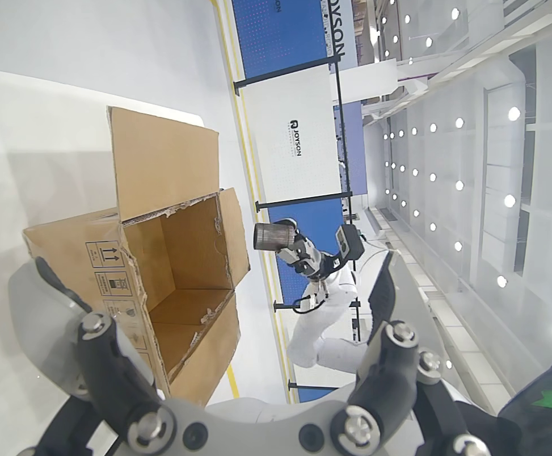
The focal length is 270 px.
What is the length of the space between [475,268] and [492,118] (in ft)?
9.036

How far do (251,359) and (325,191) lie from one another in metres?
2.036

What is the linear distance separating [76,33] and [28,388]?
1.458 meters

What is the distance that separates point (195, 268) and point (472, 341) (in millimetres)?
6420

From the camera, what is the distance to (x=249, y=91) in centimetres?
308.3

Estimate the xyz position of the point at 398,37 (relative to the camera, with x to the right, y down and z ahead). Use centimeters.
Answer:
(288.6, -447.4, 663.1)

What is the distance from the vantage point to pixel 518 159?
4.462 m

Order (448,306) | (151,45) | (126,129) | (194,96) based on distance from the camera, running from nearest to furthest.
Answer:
(126,129) < (151,45) < (194,96) < (448,306)

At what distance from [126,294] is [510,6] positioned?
5.831 m

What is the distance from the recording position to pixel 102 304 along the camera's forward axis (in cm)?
31.7

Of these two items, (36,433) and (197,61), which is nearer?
(36,433)

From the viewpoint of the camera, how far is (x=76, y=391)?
0.243 feet

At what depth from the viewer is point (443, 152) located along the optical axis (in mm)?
6248

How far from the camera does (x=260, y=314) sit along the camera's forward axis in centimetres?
322.8

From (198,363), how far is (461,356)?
6086 millimetres

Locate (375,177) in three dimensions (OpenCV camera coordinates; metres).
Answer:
(2.715, -1.371, 7.670)

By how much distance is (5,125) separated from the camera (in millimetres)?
310

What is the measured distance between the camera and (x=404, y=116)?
7.241 metres

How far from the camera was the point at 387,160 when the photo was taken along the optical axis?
7.507 metres

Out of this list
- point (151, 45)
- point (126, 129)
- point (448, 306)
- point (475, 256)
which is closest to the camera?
point (126, 129)

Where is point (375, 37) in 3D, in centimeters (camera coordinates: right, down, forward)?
(233.3, -445.2, 657.6)

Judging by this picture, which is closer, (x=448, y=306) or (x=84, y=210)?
(x=84, y=210)

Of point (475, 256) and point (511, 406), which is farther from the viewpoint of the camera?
point (475, 256)
